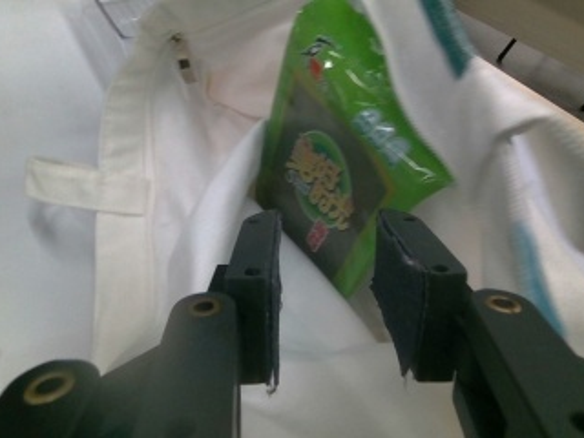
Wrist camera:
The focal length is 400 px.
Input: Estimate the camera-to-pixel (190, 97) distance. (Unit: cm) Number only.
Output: 28.4
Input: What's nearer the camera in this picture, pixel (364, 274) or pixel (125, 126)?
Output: pixel (364, 274)
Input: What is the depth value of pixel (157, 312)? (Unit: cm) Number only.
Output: 20.6
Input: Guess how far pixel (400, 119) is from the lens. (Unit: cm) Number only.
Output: 15.9
